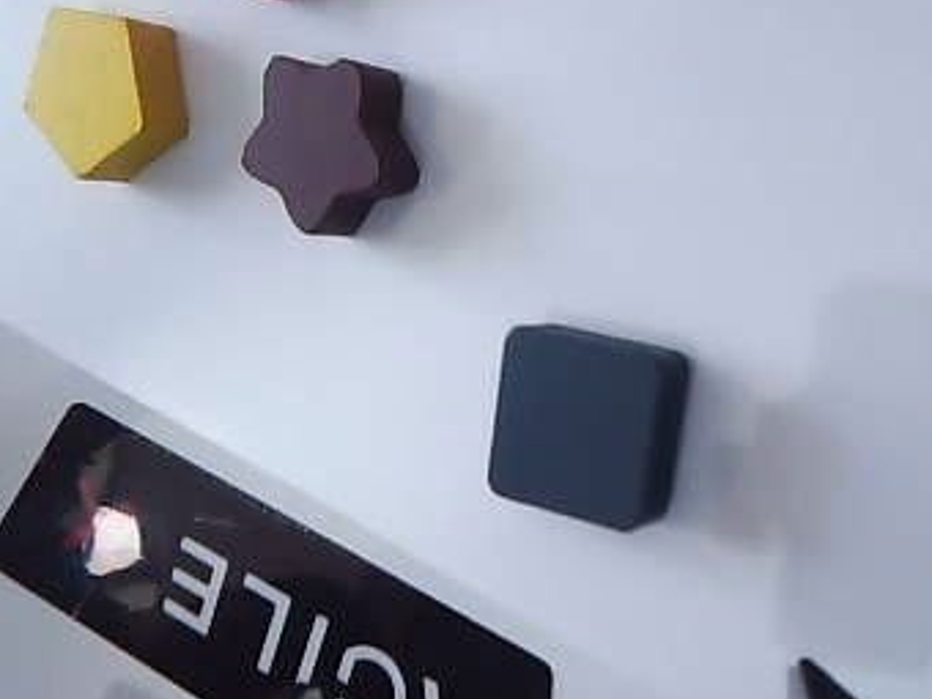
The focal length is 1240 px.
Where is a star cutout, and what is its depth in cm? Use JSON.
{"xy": [327, 146], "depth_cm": 23.6}
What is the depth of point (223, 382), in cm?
27.1
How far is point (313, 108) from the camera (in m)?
0.24
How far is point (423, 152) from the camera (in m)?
0.24
